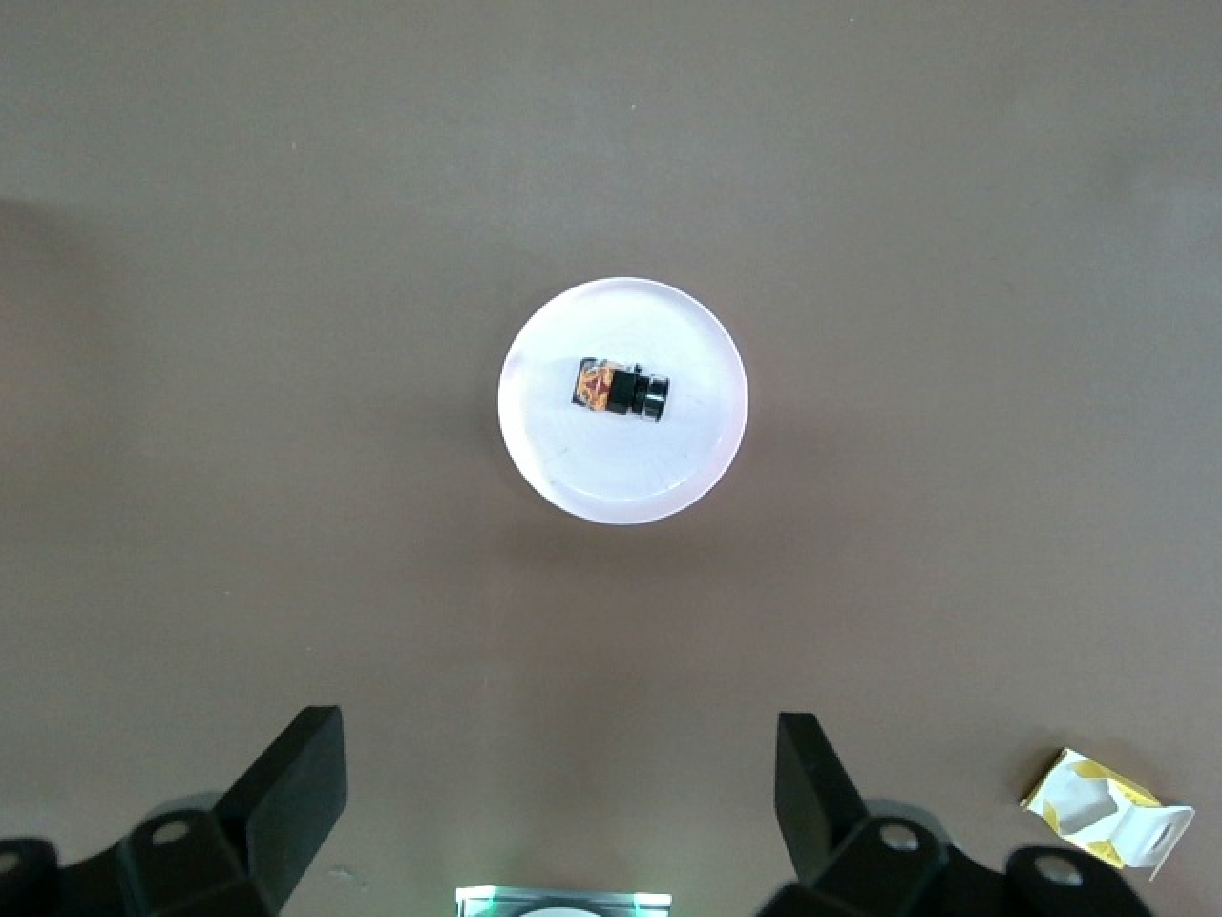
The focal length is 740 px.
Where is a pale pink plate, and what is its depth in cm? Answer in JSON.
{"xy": [631, 478], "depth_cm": 57.9}
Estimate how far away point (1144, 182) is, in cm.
53.3
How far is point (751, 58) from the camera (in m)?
0.510
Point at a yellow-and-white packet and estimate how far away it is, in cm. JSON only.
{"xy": [1108, 807], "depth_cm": 62.7}
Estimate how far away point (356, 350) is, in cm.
55.3
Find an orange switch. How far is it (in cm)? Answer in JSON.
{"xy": [619, 390], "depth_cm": 53.3}
